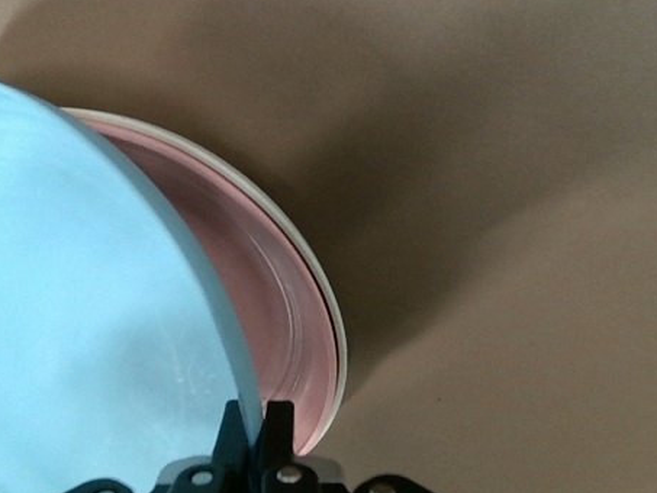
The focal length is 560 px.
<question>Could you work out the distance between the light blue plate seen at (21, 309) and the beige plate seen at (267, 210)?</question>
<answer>approx. 9.4 cm</answer>
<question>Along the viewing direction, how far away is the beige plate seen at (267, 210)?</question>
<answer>approx. 19.4 cm</answer>
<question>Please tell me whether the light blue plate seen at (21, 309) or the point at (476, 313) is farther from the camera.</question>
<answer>the point at (476, 313)</answer>
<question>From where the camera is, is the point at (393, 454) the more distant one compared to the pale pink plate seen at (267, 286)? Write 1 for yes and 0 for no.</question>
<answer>1</answer>
